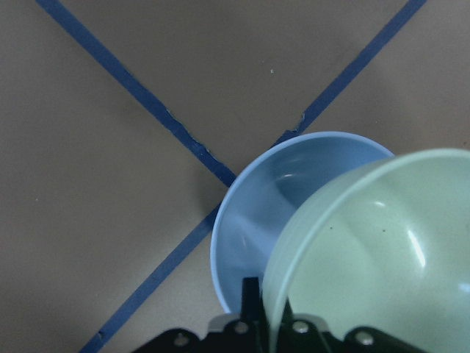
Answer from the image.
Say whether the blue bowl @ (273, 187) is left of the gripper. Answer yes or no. No.
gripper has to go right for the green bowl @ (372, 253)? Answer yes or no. Yes.
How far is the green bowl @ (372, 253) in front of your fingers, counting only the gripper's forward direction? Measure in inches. Approx. 2.0 inches.
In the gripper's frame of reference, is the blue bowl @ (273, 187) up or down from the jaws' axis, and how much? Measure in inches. 1.6 inches up.
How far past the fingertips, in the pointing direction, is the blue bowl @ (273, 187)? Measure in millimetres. Approx. 82 millimetres.
